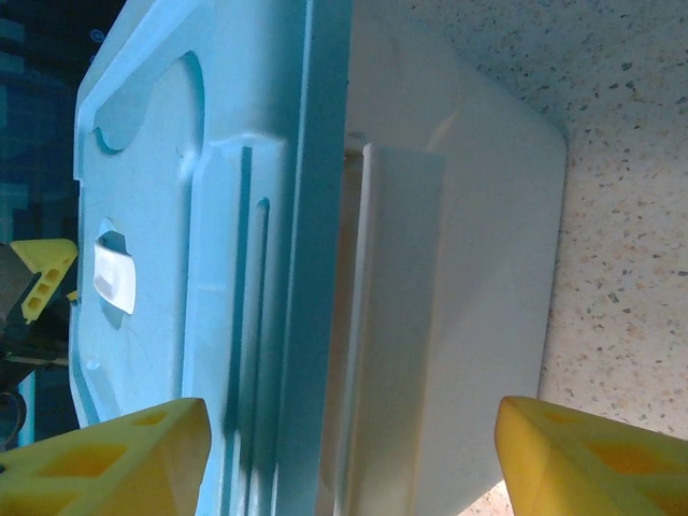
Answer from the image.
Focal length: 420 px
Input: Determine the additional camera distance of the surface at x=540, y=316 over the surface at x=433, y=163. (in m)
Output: 0.072 metres
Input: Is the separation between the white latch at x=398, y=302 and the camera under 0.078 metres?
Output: no
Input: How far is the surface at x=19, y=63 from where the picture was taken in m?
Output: 0.568 metres
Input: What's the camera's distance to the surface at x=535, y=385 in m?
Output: 0.210 metres
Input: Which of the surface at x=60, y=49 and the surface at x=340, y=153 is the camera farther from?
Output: the surface at x=60, y=49
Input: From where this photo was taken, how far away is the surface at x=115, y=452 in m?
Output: 0.070 metres
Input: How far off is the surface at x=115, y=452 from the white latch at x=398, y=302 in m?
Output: 0.080 metres
